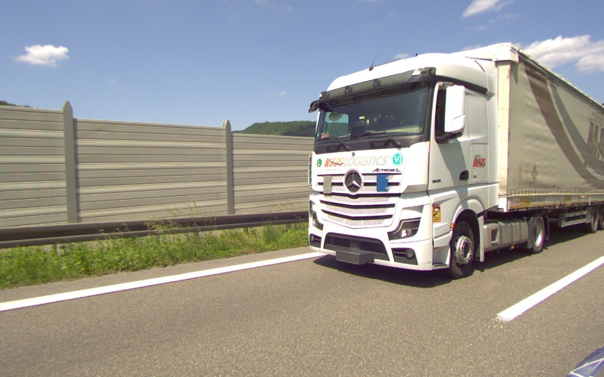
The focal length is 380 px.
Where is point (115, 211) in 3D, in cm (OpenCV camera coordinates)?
(-424, 50, 847)

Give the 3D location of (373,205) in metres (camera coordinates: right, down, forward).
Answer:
(1.18, 0.27, 6.51)

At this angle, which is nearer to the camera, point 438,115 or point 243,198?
point 438,115

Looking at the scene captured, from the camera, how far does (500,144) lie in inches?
284

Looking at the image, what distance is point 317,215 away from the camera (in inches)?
290

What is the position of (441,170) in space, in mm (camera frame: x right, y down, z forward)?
(2056, -252, 5864)

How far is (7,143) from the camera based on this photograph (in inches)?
275

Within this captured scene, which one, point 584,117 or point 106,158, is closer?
point 106,158

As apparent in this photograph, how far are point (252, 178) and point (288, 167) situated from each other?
1.44 meters

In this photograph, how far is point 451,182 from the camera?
6057 millimetres

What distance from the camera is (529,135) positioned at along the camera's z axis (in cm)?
812

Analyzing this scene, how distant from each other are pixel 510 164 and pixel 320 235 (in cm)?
381

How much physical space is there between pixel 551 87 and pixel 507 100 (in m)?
2.35

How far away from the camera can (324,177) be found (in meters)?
7.15

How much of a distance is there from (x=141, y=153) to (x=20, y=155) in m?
2.41

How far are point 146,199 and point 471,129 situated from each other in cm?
702

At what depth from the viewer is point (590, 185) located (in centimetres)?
1174

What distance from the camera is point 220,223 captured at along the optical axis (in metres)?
8.05

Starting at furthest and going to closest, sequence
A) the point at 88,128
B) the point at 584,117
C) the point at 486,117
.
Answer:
the point at 584,117
the point at 88,128
the point at 486,117

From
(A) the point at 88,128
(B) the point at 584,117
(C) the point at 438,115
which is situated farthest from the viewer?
(B) the point at 584,117

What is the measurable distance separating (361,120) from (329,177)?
183 cm

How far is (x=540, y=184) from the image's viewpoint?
28.3 feet

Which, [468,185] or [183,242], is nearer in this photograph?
[468,185]
